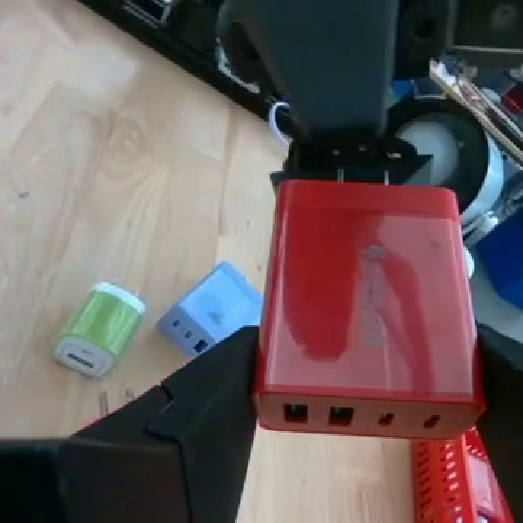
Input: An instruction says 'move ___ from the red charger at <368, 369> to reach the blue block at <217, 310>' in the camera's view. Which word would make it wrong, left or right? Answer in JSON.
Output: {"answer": "right"}
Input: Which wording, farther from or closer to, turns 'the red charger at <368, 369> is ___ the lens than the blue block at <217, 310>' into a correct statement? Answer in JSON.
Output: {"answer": "closer to"}
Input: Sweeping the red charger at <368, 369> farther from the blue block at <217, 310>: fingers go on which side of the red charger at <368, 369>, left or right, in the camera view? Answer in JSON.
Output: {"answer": "left"}
